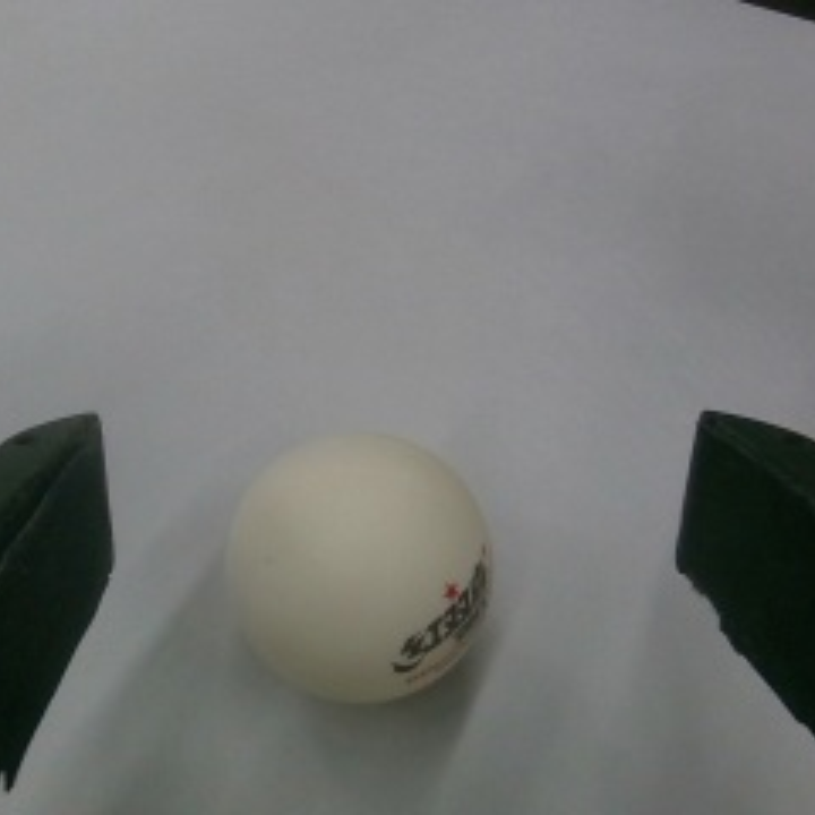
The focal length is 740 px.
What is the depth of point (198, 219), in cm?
19.6
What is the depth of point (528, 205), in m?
0.211
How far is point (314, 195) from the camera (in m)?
0.206
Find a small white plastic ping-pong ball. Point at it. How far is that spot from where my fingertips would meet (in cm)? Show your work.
Where the fingertips would meet: at (382, 456), depth: about 11.4 cm
Small white plastic ping-pong ball: at (358, 565), depth: about 9.6 cm
Forward = object depth - fingertip depth = 9.6 - 11.4 = -1.8 cm
Right of the fingertips: about -0.5 cm
Down from the fingertips: about 1.3 cm
Distance = sqrt(forward^2 + right^2 + down^2) = sqrt((-1.8)^2 + (-0.5)^2 + 1.3^2) = 2.3 cm
